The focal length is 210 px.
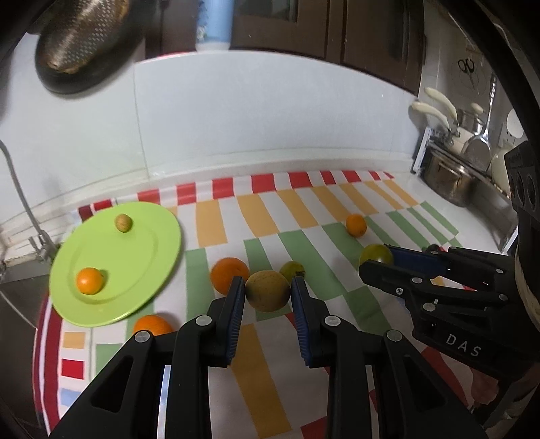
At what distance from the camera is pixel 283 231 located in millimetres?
287

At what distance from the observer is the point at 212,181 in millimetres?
347

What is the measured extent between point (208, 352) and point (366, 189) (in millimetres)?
430

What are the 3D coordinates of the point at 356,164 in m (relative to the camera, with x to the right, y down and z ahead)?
(0.209, -0.154, 0.442)

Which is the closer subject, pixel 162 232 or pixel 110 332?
pixel 110 332

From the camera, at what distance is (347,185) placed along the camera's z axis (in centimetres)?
40.8

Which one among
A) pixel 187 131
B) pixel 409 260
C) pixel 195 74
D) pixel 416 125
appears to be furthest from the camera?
pixel 416 125

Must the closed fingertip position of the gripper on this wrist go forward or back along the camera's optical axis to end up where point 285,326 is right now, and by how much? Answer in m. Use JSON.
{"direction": "forward", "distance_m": 0.052}

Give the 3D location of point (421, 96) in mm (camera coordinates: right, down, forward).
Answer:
(513, -443, 437)

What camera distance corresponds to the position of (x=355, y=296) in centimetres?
20.9

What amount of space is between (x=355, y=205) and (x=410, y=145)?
1.234 ft

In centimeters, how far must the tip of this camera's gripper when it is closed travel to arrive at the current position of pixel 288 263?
8.5

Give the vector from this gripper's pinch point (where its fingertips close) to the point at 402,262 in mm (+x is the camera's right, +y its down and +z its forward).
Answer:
(110, -8, 11)

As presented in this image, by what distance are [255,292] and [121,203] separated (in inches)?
12.57

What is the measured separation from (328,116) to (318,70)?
10.1 cm

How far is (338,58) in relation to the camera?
1.078ft

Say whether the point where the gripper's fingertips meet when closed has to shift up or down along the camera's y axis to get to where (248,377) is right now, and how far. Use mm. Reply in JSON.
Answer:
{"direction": "down", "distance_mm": 90}

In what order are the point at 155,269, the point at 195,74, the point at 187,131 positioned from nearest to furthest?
1. the point at 155,269
2. the point at 195,74
3. the point at 187,131

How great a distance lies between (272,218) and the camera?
309 millimetres

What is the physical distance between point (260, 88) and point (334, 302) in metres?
0.33

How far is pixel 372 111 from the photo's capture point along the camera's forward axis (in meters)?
0.38

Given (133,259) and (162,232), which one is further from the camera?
(162,232)

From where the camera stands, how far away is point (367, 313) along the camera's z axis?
192 millimetres

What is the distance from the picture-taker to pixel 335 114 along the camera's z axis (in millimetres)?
360

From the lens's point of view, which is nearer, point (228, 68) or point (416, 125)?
point (228, 68)

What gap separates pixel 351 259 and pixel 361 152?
31.6cm

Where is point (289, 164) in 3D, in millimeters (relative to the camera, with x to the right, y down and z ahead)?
(41, -125, 386)
